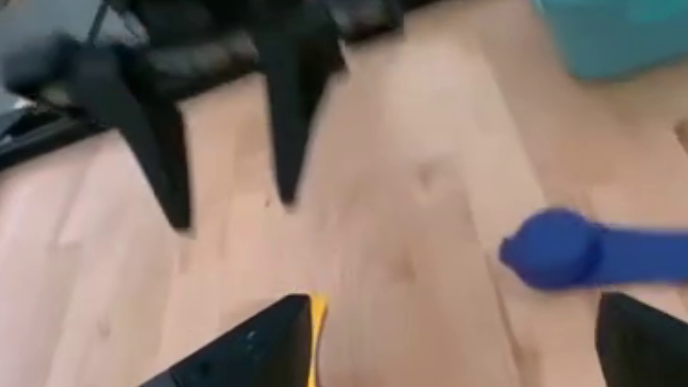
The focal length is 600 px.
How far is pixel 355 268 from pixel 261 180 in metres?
0.140

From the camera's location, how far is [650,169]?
1.165 ft

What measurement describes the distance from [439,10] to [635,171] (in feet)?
0.902

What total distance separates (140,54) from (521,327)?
0.783ft

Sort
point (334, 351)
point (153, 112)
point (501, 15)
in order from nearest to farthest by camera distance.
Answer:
point (153, 112), point (334, 351), point (501, 15)

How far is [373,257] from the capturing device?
0.400 meters

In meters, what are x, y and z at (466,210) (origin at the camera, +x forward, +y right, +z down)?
(0.394, 0.083, 0.011)

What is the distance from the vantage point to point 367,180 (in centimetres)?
45.1

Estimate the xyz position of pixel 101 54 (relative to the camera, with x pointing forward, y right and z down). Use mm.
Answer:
(273, -104, -60)

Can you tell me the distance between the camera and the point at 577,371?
0.293 metres

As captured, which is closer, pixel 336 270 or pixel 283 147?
pixel 283 147

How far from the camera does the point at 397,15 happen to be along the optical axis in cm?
27.1

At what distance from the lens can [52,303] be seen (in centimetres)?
50.4

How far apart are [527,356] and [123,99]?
23.5 centimetres

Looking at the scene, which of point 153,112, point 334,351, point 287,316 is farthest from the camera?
point 334,351

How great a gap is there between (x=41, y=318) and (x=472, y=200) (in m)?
0.356

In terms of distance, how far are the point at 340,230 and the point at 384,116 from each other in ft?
0.382

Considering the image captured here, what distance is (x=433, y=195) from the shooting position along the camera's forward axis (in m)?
0.415

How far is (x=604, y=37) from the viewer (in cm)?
38.5

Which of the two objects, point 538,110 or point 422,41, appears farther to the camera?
point 422,41

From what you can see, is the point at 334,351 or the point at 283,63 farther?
the point at 334,351

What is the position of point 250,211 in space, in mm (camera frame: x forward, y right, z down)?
(480, -72, 15)

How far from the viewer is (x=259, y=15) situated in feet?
0.864
